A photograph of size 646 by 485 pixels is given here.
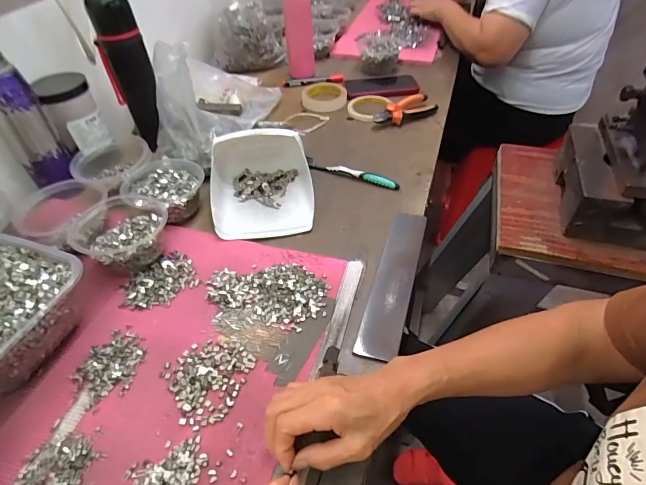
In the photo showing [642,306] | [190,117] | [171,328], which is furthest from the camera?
[190,117]

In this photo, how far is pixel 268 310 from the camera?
18.47 inches

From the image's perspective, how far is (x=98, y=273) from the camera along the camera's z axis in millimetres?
530

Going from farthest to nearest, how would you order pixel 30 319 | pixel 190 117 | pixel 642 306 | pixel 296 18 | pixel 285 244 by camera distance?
1. pixel 296 18
2. pixel 190 117
3. pixel 285 244
4. pixel 30 319
5. pixel 642 306

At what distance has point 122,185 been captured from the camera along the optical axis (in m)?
0.605

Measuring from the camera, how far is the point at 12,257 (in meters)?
0.450

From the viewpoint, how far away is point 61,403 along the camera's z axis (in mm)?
405

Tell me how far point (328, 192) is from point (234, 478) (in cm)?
42.4

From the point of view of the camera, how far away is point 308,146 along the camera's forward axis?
721mm

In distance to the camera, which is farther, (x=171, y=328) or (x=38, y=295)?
(x=171, y=328)

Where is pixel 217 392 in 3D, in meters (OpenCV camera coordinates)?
(-0.110, 0.155, 0.404)

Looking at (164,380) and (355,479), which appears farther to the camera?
(164,380)

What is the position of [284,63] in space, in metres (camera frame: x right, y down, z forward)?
(-0.100, -0.465, 1.030)

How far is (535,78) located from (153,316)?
1098mm

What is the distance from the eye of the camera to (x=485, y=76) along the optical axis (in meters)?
1.129

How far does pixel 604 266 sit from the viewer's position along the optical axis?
22.33 inches

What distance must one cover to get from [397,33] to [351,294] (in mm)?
960

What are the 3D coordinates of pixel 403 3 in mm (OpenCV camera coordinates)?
(260, -768, 1272)

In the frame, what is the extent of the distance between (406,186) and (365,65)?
45.3cm

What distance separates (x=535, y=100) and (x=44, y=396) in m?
1.214

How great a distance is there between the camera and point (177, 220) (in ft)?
1.937

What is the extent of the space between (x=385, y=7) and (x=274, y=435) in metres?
1.378
